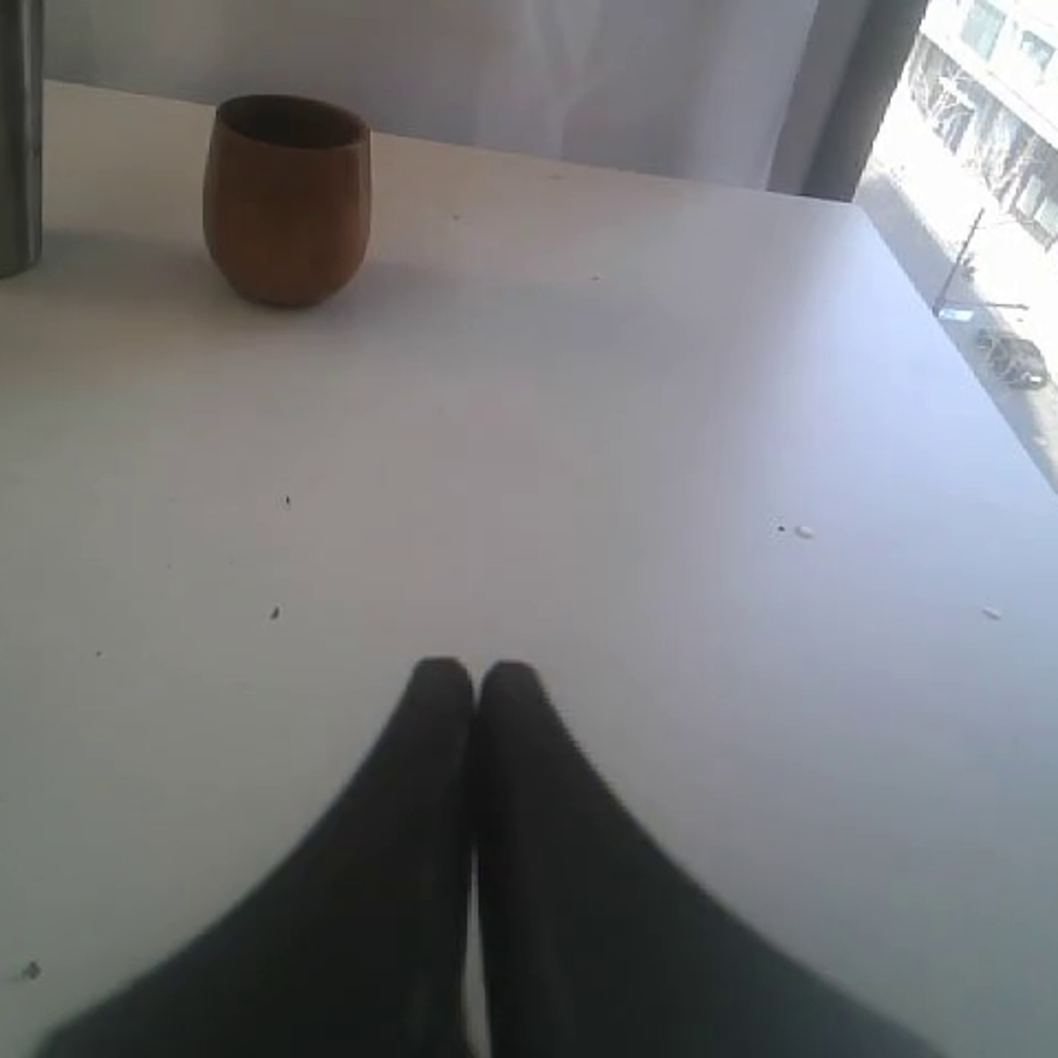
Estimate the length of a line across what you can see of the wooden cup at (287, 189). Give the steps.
True size ≈ 9.7 cm
Edge pixels: (287, 95), (287, 307)
Size in the image = 307 − 95 = 212 px
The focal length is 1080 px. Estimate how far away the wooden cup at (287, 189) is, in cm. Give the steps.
Distance from the camera = focal length × true size ÷ size in the image = 1080 × 9.7 ÷ 212 = 49.4 cm
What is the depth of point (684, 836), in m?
0.29
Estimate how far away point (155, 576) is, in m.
0.35
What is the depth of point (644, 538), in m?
0.40
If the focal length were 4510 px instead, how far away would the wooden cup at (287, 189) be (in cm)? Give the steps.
Distance from the camera = focal length × true size ÷ size in the image = 4510 × 9.7 ÷ 212 = 206.4 cm
